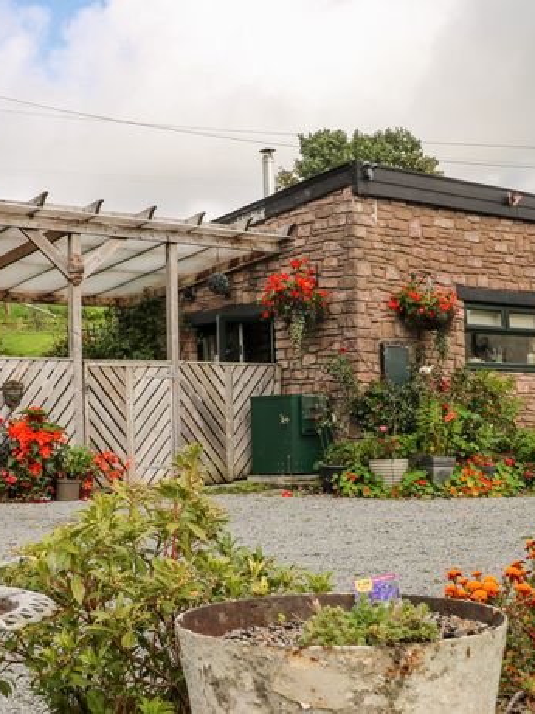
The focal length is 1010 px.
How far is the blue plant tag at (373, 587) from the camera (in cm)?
229.9
